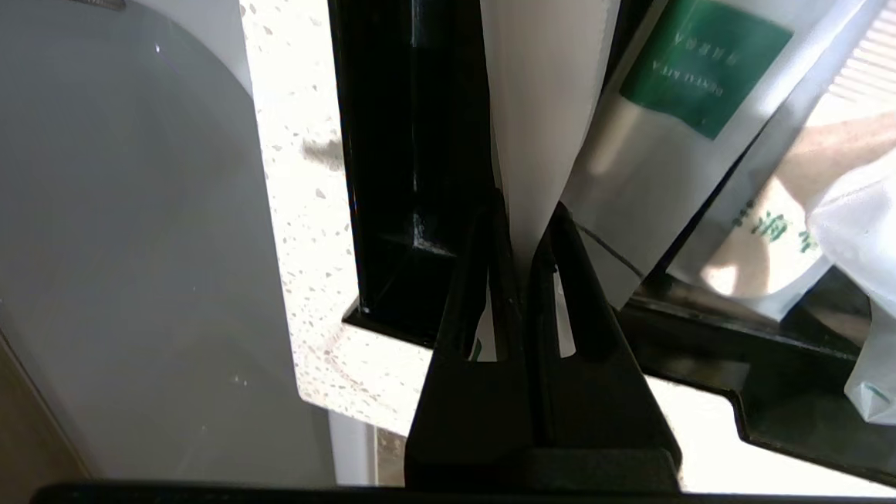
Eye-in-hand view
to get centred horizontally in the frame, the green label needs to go left.
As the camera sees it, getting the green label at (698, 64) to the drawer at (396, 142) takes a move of 7.7 cm to the left, 1.1 cm down and 4.1 cm forward.
